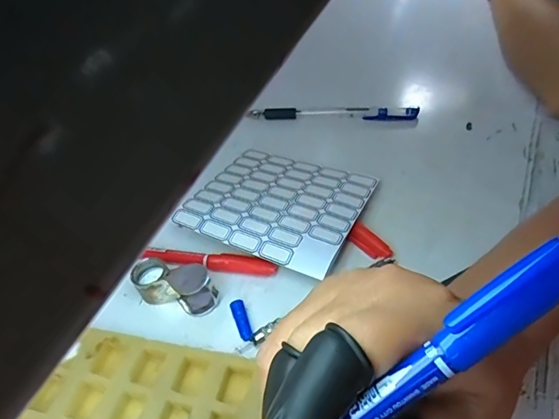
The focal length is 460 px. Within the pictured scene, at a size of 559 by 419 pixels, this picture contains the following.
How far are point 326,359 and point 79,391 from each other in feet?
0.632

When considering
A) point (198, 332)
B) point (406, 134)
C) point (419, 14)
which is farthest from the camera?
point (419, 14)

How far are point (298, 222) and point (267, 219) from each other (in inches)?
0.86

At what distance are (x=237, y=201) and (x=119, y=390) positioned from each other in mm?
146

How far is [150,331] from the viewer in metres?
0.301

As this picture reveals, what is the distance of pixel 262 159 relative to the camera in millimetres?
388

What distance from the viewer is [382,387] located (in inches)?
4.96

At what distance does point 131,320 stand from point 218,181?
0.400ft

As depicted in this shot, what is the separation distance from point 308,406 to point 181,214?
0.232 metres

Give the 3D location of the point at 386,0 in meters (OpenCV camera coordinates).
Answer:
(0.154, -0.299, 0.664)

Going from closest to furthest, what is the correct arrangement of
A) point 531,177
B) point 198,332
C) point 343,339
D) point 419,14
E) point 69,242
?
point 343,339
point 198,332
point 531,177
point 69,242
point 419,14

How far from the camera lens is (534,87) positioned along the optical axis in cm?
43.6

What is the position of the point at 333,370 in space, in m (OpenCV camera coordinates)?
(0.014, 0.042, 0.121)

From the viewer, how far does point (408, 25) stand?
2.229 ft

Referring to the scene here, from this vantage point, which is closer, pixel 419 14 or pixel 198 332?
pixel 198 332

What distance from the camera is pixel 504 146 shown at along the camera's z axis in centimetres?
38.8

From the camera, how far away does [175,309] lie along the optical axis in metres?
0.308

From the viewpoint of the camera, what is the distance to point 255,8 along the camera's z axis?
450 millimetres

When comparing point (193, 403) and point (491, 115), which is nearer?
point (193, 403)

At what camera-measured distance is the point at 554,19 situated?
42.7 centimetres

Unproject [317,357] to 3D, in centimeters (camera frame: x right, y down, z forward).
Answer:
(1.0, 4.0, 12.6)

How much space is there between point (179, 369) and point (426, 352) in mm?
175
